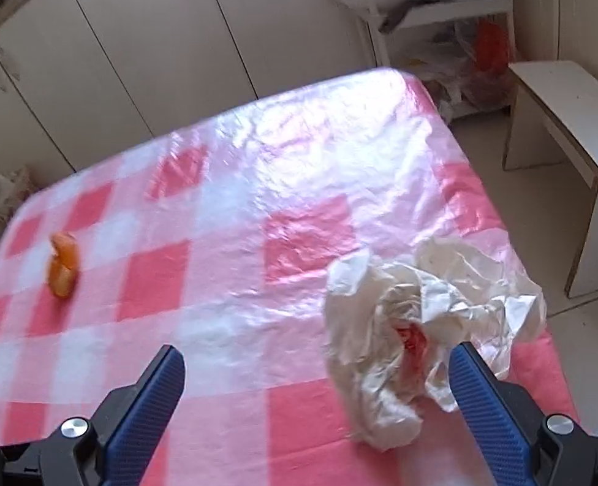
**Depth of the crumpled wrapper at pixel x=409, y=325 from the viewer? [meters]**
0.135 m, roughly.

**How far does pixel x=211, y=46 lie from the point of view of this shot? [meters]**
Maybe 0.954 m.

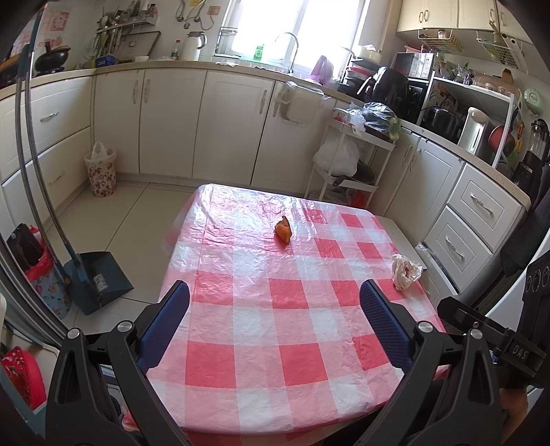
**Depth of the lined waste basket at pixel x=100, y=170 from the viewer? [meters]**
0.893 m, roughly.

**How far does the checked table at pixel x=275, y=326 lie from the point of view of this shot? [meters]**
Maybe 0.258 m.

